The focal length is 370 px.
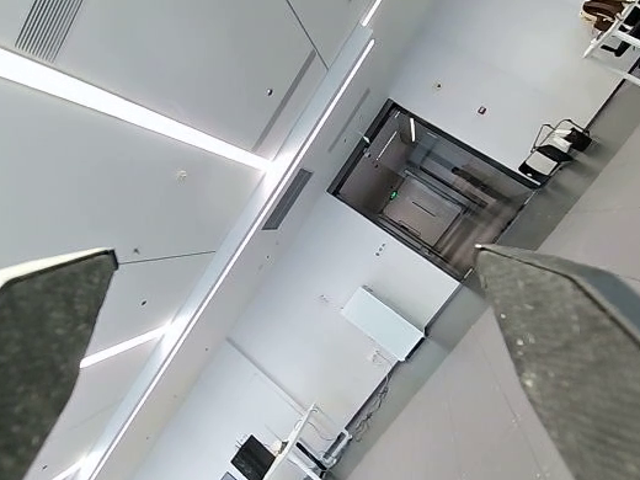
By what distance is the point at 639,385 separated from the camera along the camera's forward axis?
51 millimetres

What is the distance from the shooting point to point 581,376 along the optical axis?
0.060 m

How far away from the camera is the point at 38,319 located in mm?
63

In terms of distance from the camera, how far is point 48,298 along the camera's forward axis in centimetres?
6.5

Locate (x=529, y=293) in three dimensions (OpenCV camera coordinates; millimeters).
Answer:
(41, 11, 73)

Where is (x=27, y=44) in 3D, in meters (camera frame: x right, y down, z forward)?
(-1.089, -0.727, 1.400)

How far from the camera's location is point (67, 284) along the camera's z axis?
0.071 m

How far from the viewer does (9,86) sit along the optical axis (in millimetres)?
1426

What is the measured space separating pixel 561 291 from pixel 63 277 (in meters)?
0.091

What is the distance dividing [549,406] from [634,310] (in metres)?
0.024

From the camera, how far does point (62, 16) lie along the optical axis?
143.9cm

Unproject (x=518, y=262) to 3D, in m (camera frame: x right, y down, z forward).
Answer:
(0.041, 0.005, 0.077)

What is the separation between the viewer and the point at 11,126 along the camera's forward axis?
4.951 ft

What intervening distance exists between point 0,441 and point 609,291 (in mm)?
98

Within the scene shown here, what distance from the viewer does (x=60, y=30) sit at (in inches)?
57.49
